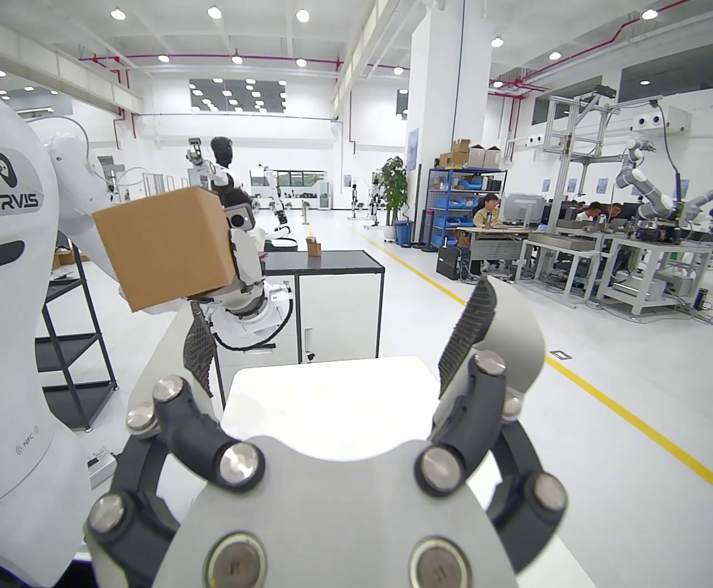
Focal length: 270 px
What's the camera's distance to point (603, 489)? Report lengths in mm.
about 1064 mm
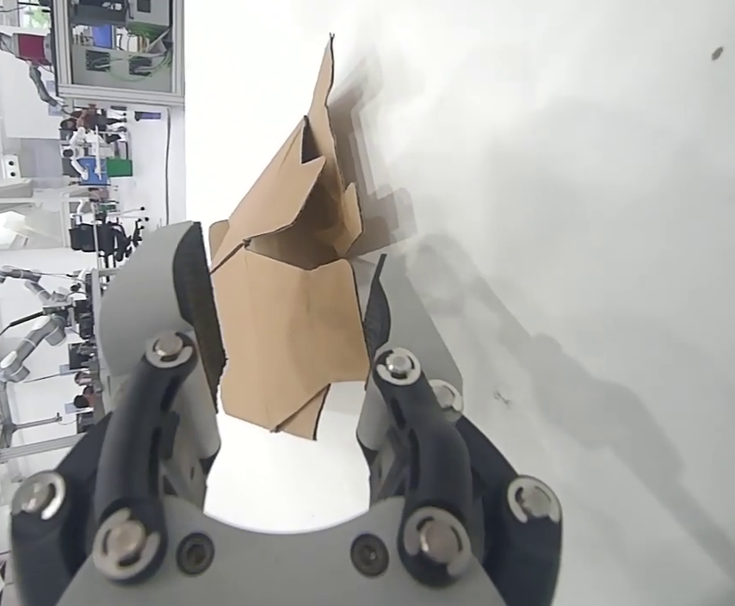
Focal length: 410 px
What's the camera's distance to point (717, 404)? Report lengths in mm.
about 89 mm
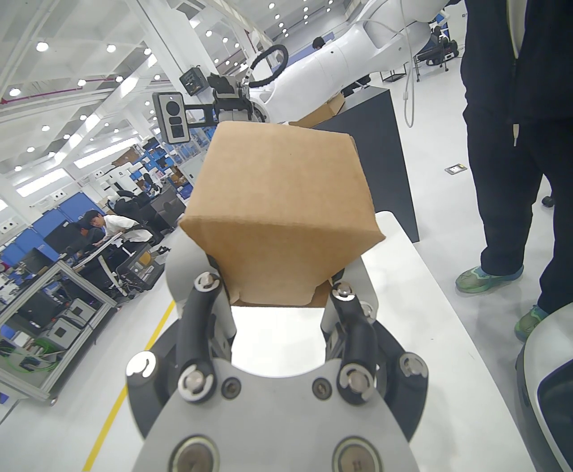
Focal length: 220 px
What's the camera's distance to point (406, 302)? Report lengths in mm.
about 414 mm
